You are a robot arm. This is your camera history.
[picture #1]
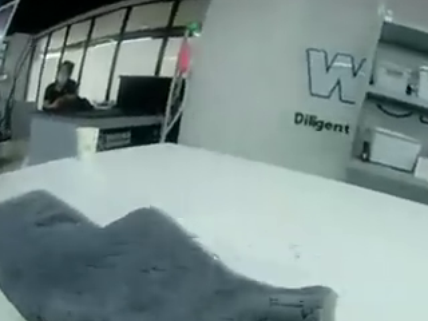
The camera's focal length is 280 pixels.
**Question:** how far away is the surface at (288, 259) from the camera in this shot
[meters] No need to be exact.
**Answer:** It's roughly 0.3m from the lens.

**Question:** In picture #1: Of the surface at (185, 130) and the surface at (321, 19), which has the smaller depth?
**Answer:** It's the surface at (321, 19).

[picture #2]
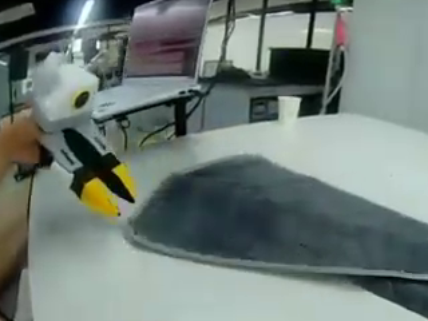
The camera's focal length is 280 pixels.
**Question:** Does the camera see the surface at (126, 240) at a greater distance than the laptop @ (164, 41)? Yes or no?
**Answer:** No

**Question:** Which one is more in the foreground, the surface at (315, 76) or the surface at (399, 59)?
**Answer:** The surface at (399, 59) is nearer the lens.

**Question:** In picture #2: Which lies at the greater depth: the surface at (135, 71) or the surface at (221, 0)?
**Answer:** Farther: the surface at (221, 0)

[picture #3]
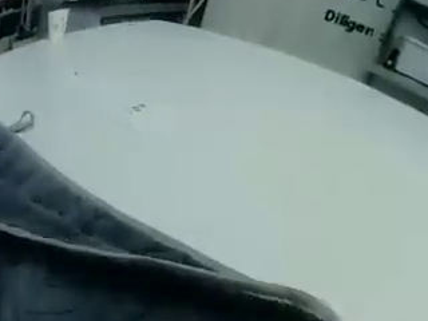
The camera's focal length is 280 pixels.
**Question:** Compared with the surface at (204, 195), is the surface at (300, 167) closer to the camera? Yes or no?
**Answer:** No

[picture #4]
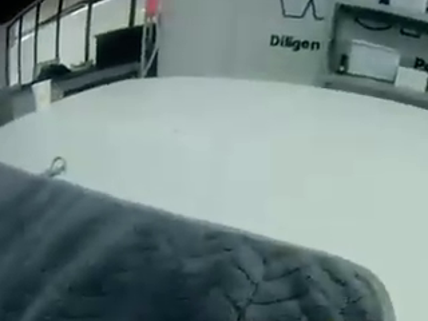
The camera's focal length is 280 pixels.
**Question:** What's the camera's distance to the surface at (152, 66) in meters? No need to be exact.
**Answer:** That's 2.8m.

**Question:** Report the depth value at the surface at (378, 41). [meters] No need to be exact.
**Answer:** Close to 2.0m.

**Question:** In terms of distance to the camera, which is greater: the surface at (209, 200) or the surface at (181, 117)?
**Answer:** The farther one is the surface at (181, 117).

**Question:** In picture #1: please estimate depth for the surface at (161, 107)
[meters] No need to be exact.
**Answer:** Its depth is about 3.4m.

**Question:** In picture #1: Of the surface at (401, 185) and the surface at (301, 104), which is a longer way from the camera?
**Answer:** It would be the surface at (301, 104).

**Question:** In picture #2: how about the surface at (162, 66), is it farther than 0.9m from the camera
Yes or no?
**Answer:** No

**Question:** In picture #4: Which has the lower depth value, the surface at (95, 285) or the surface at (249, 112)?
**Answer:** Closer: the surface at (95, 285)

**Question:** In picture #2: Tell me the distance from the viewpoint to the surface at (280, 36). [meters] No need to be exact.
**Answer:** The depth is 4.1m.

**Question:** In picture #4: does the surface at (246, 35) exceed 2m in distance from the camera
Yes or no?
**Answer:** Yes

